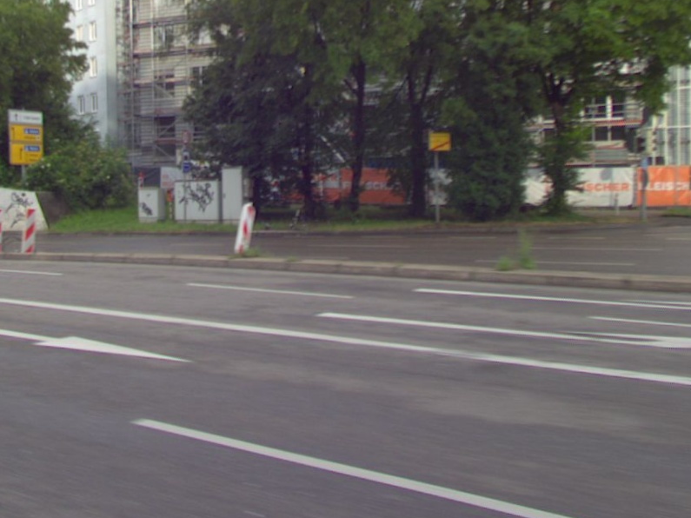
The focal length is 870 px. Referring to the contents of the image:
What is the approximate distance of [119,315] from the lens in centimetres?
946

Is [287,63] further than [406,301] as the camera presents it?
Yes

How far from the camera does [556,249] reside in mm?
20692

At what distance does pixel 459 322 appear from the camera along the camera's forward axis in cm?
897

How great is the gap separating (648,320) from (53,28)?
36.6 m

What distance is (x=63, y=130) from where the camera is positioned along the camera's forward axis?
4601 centimetres

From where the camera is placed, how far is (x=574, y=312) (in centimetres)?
968

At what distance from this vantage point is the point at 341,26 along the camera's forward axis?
28.4 m

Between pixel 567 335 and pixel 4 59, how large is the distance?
35782mm

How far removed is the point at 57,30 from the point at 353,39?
1819 centimetres

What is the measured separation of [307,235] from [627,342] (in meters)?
22.0

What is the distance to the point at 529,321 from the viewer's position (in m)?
9.15

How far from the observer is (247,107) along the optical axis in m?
35.7

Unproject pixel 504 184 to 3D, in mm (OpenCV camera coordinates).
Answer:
(5290, -2510, 30717)

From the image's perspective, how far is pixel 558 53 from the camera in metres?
30.6

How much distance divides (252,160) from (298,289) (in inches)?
968

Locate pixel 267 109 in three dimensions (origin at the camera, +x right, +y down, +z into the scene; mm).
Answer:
(-3188, -5857, 34671)

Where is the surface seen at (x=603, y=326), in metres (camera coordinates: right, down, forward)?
(2.42, 0.61, 8.90)

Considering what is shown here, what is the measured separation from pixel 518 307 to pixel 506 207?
22213 millimetres

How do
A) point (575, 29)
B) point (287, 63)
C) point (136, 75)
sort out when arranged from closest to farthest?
point (287, 63) → point (575, 29) → point (136, 75)

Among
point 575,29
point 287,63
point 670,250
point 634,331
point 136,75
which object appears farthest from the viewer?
point 136,75

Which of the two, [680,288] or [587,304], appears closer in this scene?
[587,304]

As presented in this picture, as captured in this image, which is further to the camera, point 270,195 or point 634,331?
point 270,195
